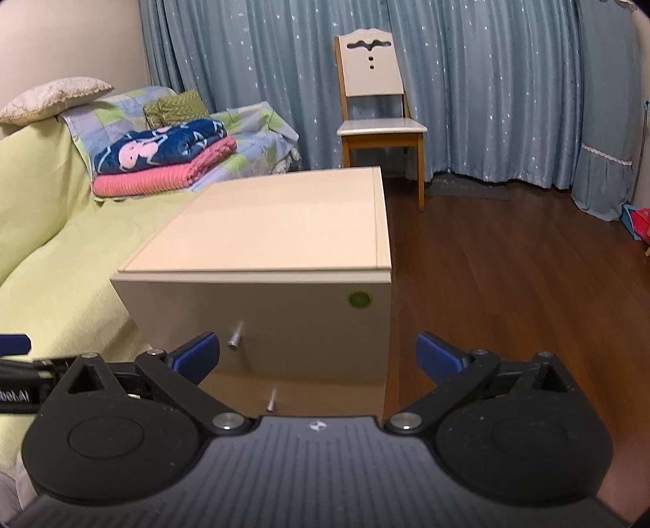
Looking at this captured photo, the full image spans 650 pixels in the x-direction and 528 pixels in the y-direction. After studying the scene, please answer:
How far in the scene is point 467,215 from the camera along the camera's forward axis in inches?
51.64

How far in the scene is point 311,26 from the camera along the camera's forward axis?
4.269 ft

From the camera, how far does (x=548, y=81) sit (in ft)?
3.742

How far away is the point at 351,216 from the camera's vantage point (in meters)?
0.420

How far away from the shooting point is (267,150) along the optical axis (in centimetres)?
139.1

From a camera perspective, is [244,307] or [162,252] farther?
[162,252]

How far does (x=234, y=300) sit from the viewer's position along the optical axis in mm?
353

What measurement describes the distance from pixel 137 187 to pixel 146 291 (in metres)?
0.728

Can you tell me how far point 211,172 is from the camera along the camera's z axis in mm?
1013

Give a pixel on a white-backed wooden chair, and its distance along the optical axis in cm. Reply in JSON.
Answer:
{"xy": [376, 110], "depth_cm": 153.9}

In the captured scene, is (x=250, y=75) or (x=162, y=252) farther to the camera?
(x=250, y=75)

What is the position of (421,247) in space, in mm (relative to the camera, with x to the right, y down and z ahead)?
(402, -47, 1145)

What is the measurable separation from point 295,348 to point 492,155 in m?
1.655

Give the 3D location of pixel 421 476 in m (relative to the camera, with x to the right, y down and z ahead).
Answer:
(0.017, 0.037, 0.040)

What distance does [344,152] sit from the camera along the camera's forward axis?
51.72 inches

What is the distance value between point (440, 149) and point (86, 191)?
1811 mm

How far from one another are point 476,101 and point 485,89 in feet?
0.301

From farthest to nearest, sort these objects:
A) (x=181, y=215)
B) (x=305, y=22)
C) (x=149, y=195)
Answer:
(x=305, y=22) → (x=149, y=195) → (x=181, y=215)
